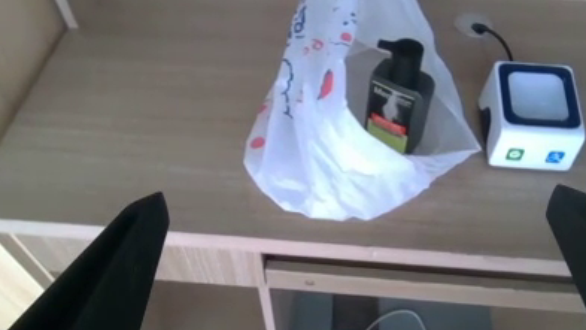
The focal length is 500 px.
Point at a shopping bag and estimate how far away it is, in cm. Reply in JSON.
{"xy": [325, 129], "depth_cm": 45.1}
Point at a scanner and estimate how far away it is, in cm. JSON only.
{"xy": [534, 114], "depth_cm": 54.6}
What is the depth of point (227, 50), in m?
0.688
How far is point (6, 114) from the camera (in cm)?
61.9
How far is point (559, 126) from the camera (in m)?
0.538
